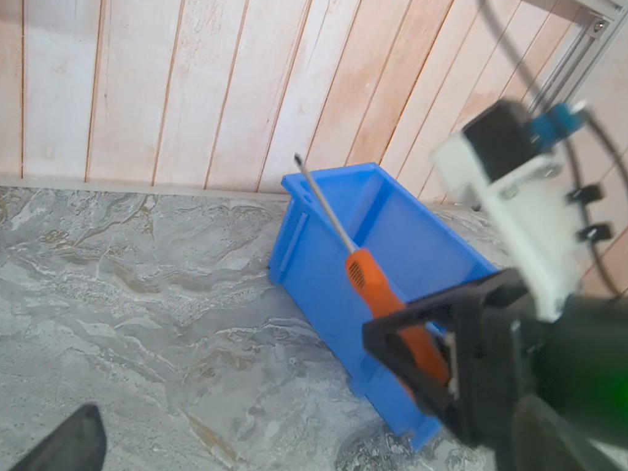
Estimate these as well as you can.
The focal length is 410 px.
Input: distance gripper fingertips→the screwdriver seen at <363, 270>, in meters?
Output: The screwdriver seen at <363, 270> is 0.177 m away.
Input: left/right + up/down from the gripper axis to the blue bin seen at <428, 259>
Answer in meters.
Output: The alignment correction needed for the blue bin seen at <428, 259> in the gripper's own frame is 0.138 m to the right and 0.190 m down.
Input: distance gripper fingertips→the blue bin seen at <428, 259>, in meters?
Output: The blue bin seen at <428, 259> is 0.396 m away.
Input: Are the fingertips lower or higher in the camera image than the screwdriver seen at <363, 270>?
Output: In the camera image, the fingertips appear lower than the screwdriver seen at <363, 270>.
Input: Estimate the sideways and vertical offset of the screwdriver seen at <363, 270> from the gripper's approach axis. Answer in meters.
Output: The sideways and vertical offset from the gripper's axis to the screwdriver seen at <363, 270> is 0.037 m to the right and 0.078 m down.
